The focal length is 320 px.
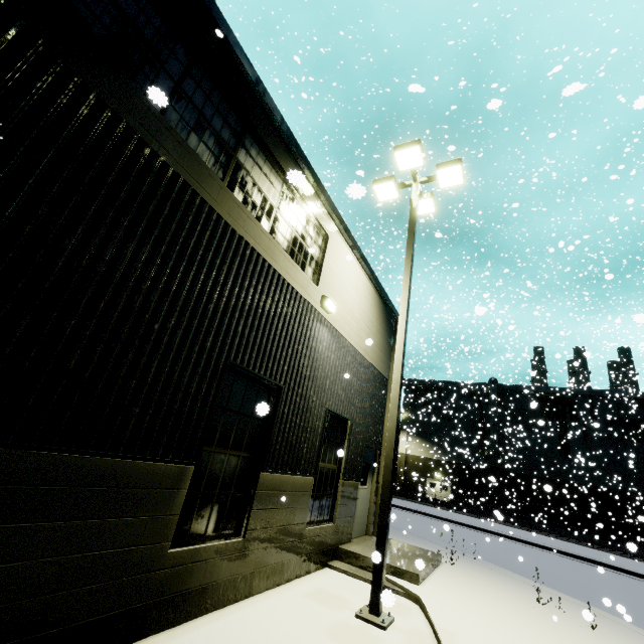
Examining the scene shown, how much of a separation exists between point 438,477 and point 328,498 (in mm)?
41362

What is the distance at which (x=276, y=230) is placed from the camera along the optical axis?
21.0 feet

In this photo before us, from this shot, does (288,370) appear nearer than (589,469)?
Yes

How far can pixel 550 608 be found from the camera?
7.30 meters

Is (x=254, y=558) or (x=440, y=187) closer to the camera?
(x=254, y=558)

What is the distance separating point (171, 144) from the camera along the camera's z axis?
4219 millimetres

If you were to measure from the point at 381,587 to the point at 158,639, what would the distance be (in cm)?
350

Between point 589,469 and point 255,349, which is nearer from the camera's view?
point 255,349

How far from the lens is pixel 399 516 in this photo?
20031 mm

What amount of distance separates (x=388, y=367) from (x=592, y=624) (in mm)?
7681

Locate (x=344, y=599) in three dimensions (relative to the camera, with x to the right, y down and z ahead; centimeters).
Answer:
(42, 513, 595)

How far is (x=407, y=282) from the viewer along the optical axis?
7.81m

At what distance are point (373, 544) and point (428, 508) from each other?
68.8 feet

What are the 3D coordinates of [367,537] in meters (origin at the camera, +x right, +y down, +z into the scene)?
(1.38, 6.50, 9.70)

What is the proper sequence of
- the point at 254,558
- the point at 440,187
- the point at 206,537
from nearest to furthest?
the point at 206,537, the point at 254,558, the point at 440,187

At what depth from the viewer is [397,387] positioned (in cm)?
680

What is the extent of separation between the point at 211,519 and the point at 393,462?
339 centimetres

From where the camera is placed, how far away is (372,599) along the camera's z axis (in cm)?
545

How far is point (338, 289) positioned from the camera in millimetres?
8484

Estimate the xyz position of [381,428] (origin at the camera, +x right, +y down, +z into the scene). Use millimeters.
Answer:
(2082, 3691, 11195)

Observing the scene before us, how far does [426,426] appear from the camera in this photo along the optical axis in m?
46.2

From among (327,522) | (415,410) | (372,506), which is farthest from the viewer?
(415,410)

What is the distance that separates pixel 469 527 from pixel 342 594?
19137mm
